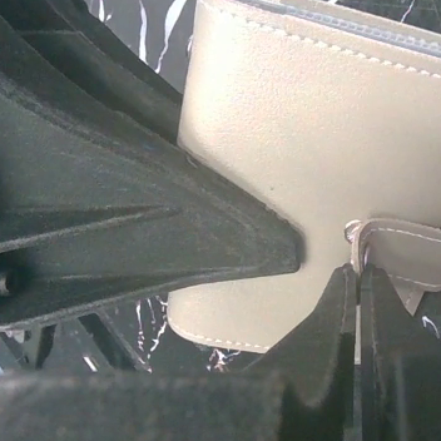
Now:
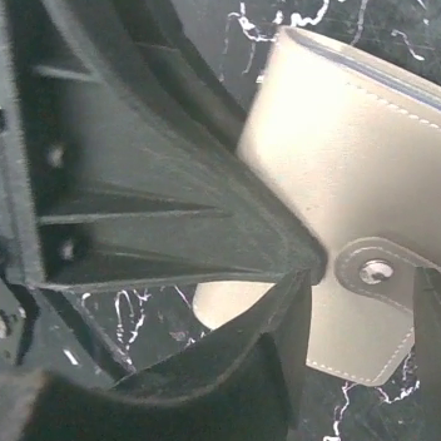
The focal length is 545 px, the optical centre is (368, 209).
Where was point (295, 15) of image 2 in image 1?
out of view
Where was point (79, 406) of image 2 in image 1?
on the gripper
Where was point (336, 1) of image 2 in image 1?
out of view
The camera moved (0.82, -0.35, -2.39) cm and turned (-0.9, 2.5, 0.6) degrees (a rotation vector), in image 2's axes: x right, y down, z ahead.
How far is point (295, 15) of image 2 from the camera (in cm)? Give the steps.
Same point in image 1: out of view, so can't triangulate
Depth ≈ 18.7 cm
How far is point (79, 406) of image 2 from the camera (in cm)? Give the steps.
Same point in image 1: it moves with the camera, so can't triangulate
Depth ≈ 3.9 cm
